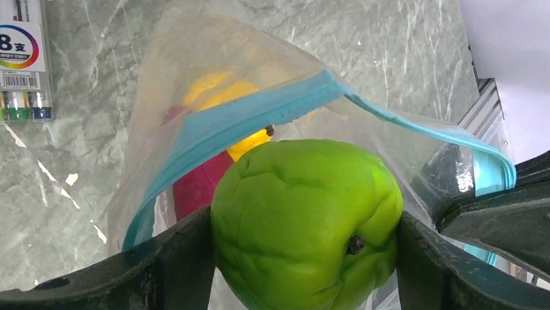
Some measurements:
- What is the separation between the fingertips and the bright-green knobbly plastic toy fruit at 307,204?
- Something like 42 millimetres.
